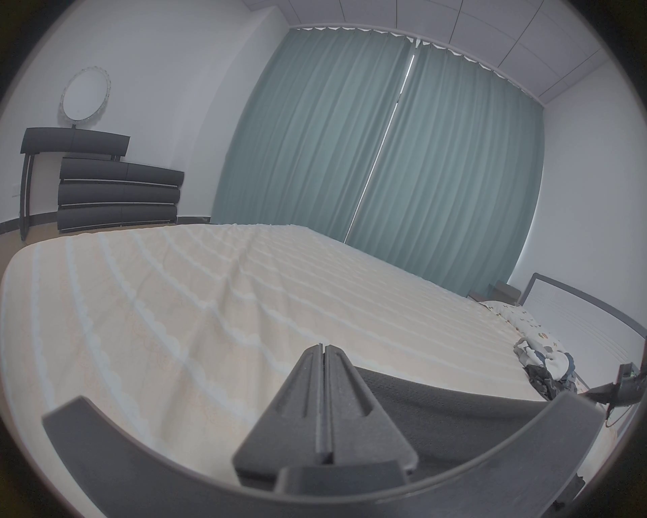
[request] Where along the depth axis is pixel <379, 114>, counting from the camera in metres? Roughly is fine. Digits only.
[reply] 1.3
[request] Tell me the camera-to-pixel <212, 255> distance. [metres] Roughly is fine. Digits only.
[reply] 0.4
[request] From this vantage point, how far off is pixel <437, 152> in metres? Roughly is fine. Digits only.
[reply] 1.3
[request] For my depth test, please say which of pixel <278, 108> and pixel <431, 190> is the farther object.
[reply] pixel <278, 108>
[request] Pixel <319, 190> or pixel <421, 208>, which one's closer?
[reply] pixel <421, 208>
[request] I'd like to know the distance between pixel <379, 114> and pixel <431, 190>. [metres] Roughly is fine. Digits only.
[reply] 0.9
